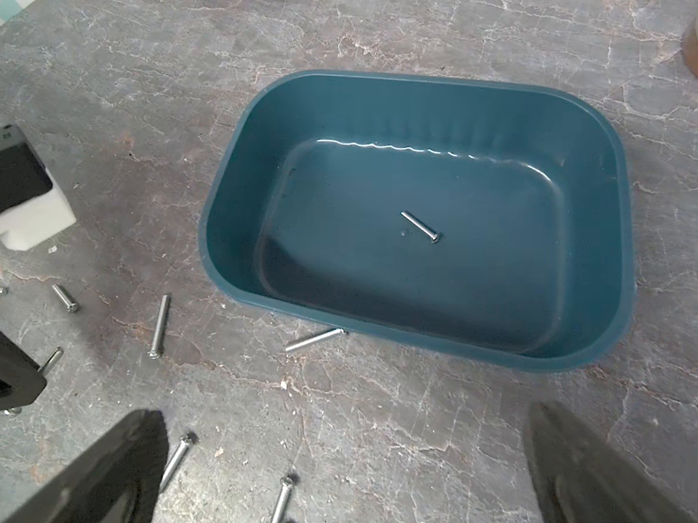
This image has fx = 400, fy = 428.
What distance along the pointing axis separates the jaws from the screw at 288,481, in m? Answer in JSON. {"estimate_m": 0.085}
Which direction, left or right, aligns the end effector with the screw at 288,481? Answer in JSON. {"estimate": "left"}
